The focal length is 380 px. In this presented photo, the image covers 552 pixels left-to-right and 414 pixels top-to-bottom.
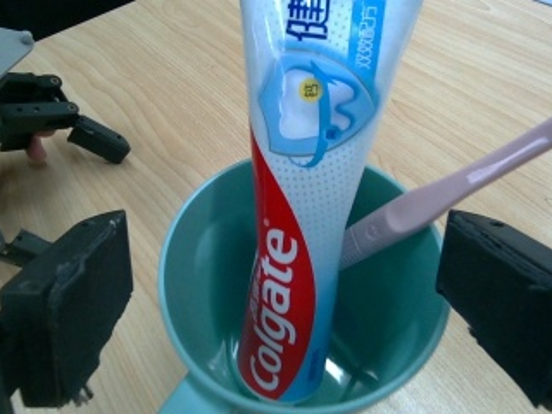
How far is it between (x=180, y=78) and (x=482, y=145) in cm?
25.2

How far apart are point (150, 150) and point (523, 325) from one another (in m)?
0.265

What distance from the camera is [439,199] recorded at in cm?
11.6

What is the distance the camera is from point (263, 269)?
0.117m

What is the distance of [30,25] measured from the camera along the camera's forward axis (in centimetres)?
103.1

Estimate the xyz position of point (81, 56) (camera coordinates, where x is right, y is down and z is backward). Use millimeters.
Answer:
(-199, -155, -370)

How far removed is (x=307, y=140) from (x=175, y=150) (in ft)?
0.666

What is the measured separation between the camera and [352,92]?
98 millimetres

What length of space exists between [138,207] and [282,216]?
174 mm

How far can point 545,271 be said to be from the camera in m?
0.069

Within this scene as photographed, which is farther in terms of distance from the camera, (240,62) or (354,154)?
(240,62)

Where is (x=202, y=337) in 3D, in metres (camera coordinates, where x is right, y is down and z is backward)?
(-0.028, 0.050, -0.142)

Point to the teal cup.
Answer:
(195, 259)

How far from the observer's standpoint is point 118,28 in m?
0.397

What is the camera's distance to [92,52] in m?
0.371

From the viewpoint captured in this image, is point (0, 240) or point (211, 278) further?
point (0, 240)

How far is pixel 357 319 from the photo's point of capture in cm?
17.0

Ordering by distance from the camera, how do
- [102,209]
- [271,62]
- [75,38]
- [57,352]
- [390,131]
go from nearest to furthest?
[57,352] → [271,62] → [102,209] → [390,131] → [75,38]
